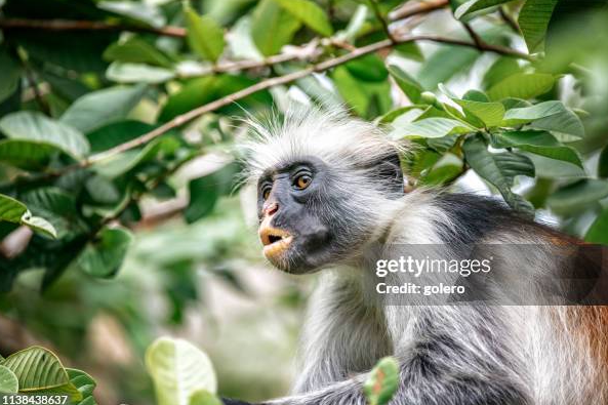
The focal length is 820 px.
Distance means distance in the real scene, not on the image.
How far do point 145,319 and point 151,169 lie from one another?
5079 mm

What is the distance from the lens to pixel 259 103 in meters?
5.61

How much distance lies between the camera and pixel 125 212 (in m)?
5.47

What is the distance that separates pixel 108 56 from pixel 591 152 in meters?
3.35

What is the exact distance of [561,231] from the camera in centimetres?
447

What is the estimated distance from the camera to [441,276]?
157 inches

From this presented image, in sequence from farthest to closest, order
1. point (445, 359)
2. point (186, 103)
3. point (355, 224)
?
point (186, 103), point (355, 224), point (445, 359)

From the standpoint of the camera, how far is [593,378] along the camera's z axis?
12.9 ft

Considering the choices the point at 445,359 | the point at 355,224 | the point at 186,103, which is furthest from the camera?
the point at 186,103

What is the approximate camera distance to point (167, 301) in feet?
32.9

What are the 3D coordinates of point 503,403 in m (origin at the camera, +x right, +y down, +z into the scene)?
(0.89, 0.89, 3.65)

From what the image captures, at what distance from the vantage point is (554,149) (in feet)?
12.0

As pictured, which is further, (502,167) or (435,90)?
(435,90)

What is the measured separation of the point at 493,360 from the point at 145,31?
377cm

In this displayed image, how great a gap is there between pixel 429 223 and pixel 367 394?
6.44 feet

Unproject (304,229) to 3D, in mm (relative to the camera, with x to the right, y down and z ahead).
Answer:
(0, 141, 4339)

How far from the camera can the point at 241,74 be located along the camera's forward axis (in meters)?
5.70

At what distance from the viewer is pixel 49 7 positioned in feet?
19.6

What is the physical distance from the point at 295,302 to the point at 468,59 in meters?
5.39

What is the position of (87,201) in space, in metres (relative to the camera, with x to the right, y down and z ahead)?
(-1.39, -0.01, 5.28)

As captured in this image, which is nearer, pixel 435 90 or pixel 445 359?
pixel 445 359

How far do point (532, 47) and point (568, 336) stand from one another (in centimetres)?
143

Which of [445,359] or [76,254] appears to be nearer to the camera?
[445,359]
